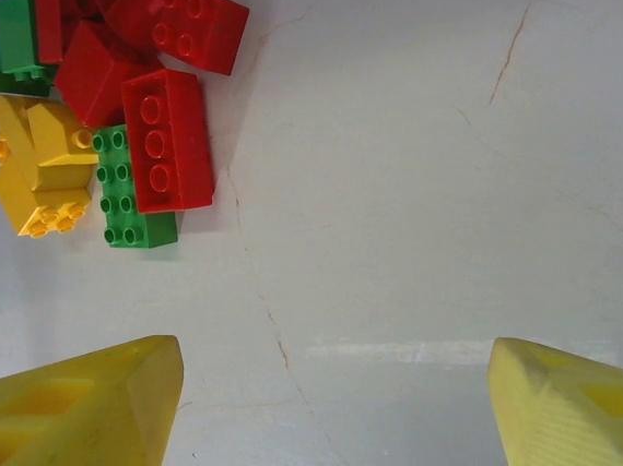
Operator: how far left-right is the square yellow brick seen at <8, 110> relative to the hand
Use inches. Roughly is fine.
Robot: Left by 7in
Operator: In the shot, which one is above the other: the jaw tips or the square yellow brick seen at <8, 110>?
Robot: The square yellow brick seen at <8, 110>
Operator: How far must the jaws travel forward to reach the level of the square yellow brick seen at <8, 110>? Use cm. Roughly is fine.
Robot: 16cm
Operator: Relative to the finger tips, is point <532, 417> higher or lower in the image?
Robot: Lower
